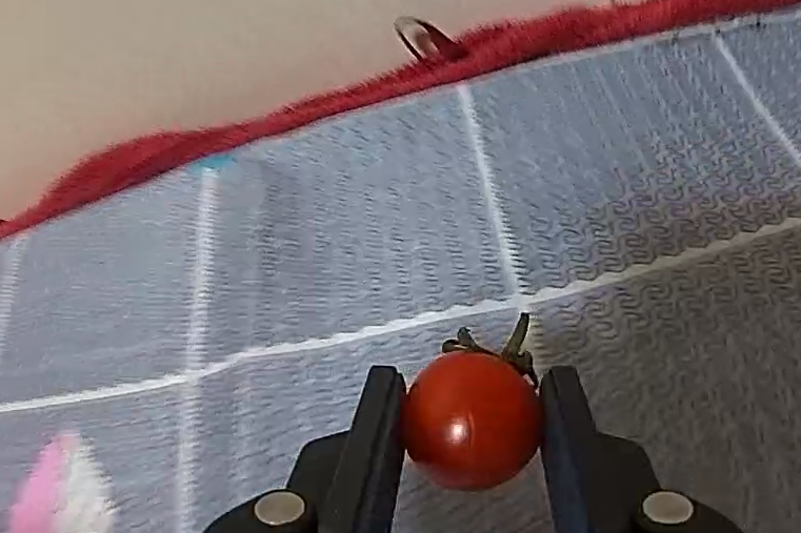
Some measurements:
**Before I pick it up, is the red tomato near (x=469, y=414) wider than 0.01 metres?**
Yes.

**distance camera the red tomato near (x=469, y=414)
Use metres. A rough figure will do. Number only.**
0.11

